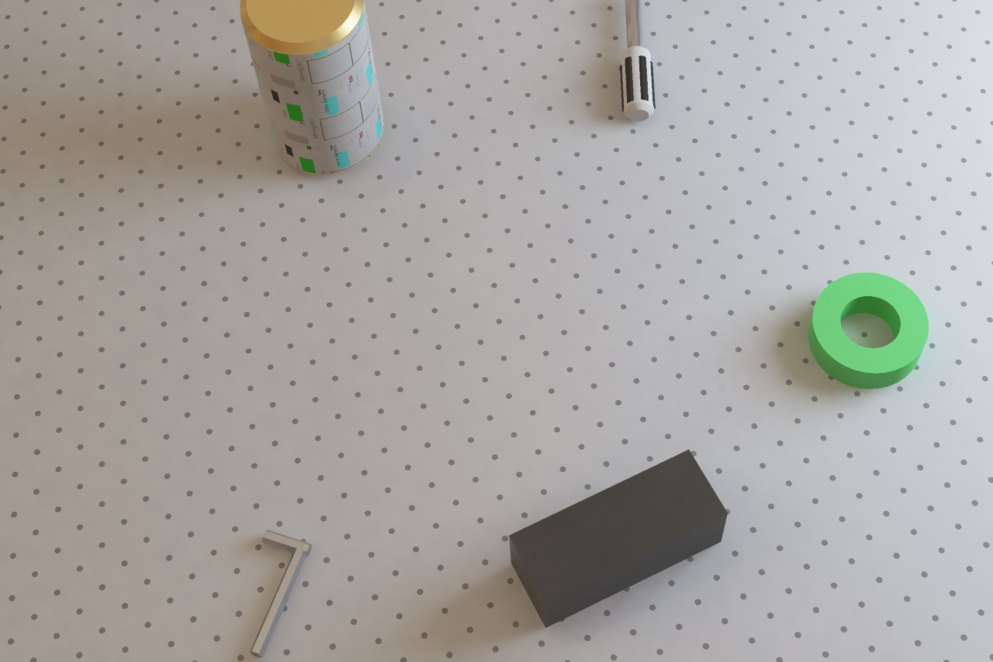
Question: how far away is the block @ (617, 538) from the camera in this shot
[1] 82.0 centimeters
[2] 716.9 centimeters
[3] 348.0 centimeters
[4] 168.9 centimeters
Answer: 1

Question: how far away is the screwdriver @ (636, 68) from the camera in this shot
[1] 98.1 centimeters
[2] 143.4 centimeters
Answer: 1

Question: how far away is the can @ (316, 81) from the camera in this shot
[1] 177.1 centimeters
[2] 89.1 centimeters
[3] 698.7 centimeters
[4] 351.7 centimeters
Answer: 2

Question: how far away is the point at (256, 638) from the camera in this shot
[1] 9.9 centimeters
[2] 83.8 centimeters
[3] 20.2 centimeters
[4] 41.1 centimeters
Answer: 2

Question: how far away is the hex key @ (283, 587) from the camera in this shot
[1] 84.8 centimeters
[2] 11.2 centimeters
[3] 22.0 centimeters
[4] 43.2 centimeters
Answer: 1

Question: how far away is the point at (311, 277) from the camera in this shot
[1] 94.2 centimeters
[2] 65.0 centimeters
Answer: 1

Question: Is it more than 210 centimeters from the camera to the point at (368, 4)?
[1] Yes
[2] No
Answer: 2

